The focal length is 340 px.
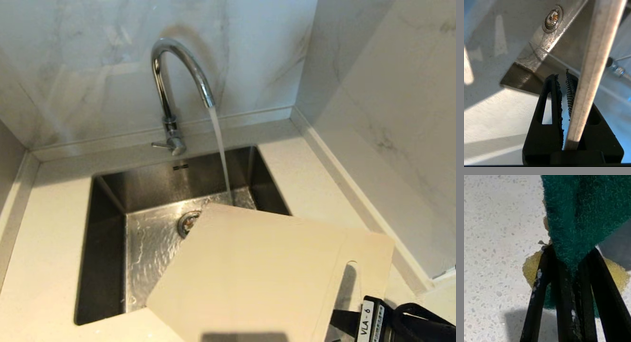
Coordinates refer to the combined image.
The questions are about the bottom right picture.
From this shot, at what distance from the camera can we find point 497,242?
1.165ft

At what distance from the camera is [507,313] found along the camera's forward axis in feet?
1.031

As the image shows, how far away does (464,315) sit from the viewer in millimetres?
314

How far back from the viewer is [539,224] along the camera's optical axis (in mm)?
366

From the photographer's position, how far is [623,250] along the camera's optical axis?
1.167 feet

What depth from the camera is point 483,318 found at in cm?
31.2

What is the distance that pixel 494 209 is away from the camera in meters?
0.378

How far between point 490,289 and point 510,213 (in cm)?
9.3

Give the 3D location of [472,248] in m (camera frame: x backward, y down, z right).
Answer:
(-0.351, -0.011, -0.078)

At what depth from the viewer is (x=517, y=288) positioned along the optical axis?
1.074 ft

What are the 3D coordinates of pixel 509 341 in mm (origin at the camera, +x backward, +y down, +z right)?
(-301, 74, -34)

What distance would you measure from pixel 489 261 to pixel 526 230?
0.053m

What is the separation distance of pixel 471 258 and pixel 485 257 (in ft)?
0.047

